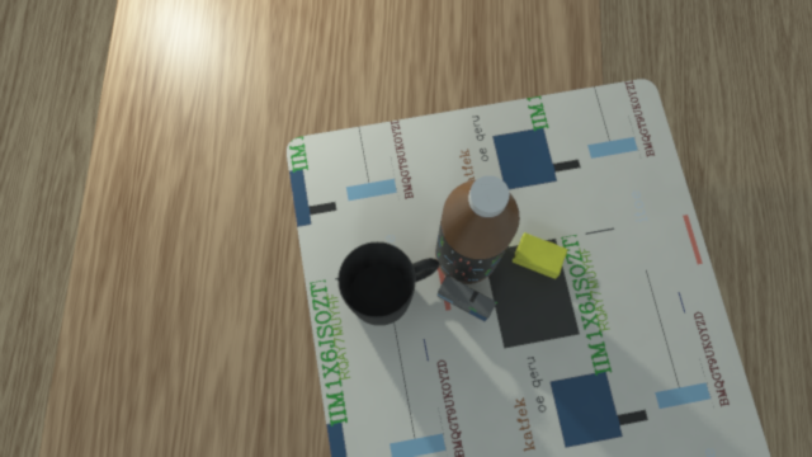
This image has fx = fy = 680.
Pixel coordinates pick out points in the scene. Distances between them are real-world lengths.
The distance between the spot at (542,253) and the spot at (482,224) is 0.172m.
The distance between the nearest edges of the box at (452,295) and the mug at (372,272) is 0.010m.
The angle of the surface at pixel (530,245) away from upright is 90 deg.
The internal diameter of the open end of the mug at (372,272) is 0.069m.
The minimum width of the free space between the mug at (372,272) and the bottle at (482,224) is 0.005m.
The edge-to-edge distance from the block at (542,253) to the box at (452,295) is 0.053m.
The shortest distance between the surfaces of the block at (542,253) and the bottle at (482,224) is 0.015m.
